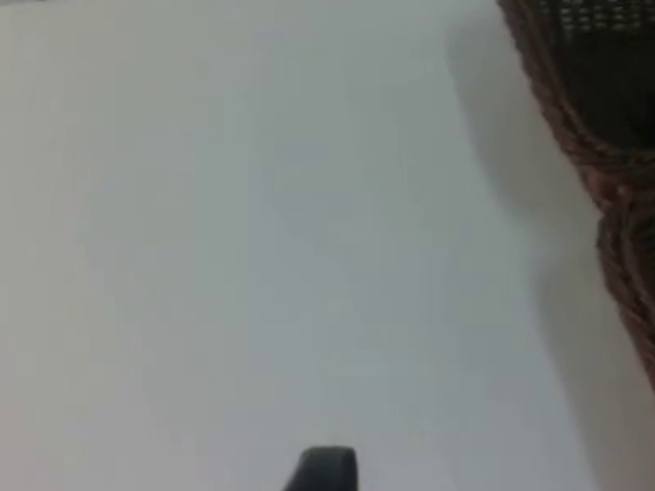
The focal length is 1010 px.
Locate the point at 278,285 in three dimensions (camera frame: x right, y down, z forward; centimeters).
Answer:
(-2.5, 2.1, 53.1)

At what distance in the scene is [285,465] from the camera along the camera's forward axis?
0.46m

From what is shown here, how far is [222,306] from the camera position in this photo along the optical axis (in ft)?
1.72

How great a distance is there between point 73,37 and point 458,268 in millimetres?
315

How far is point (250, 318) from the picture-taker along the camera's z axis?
0.52 metres

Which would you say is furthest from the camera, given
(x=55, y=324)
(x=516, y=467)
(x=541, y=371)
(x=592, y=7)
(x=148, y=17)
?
(x=148, y=17)

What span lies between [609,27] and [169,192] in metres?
0.29

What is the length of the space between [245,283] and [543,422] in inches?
6.65

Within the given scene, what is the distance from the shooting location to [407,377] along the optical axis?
0.49 metres

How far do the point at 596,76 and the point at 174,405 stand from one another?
0.32 meters

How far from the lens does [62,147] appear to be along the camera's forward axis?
609 millimetres

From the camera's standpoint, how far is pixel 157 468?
465 mm

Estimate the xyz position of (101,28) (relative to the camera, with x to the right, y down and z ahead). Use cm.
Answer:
(-14.9, -14.4, 68.4)

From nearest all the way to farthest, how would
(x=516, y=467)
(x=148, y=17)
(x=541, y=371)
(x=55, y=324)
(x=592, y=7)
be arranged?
1. (x=516, y=467)
2. (x=541, y=371)
3. (x=55, y=324)
4. (x=592, y=7)
5. (x=148, y=17)

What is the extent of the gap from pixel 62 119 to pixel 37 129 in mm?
16

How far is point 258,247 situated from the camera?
549 millimetres

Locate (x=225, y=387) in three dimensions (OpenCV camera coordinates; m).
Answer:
(-0.049, 0.068, 0.491)

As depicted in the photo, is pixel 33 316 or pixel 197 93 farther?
pixel 197 93

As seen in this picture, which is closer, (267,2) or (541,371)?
(541,371)

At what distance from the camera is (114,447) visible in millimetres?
473

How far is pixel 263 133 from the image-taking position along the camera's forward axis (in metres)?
0.61

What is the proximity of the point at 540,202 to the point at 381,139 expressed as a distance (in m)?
0.10

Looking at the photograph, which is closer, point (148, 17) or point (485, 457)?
point (485, 457)
